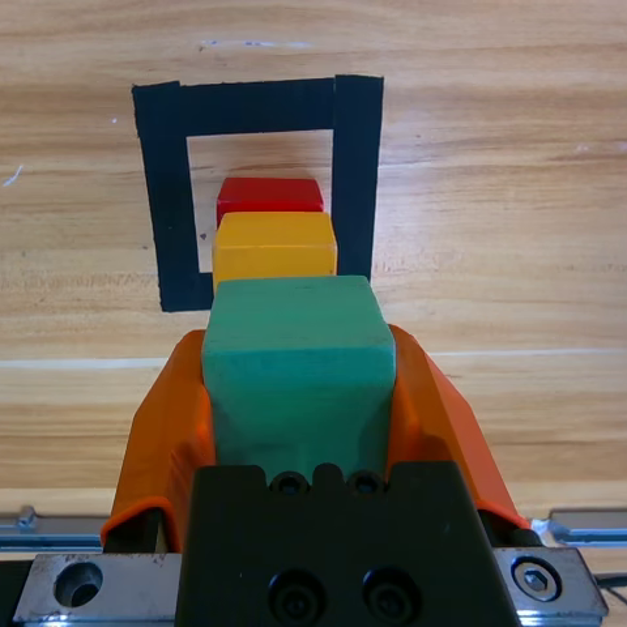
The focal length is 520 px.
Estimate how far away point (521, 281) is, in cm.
24.5
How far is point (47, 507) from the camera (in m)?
0.320
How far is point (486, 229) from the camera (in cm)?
23.4
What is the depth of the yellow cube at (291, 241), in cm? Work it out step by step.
Physical span ≈ 3.9 cm
Edges: (213, 255), (334, 234)
Span in the image = √((334 − 213)² + (255 − 234)²) = 123 px
Distance from the camera = focal length × physical span / span in the image = 520 × 3.9 / 123 = 16.5 cm
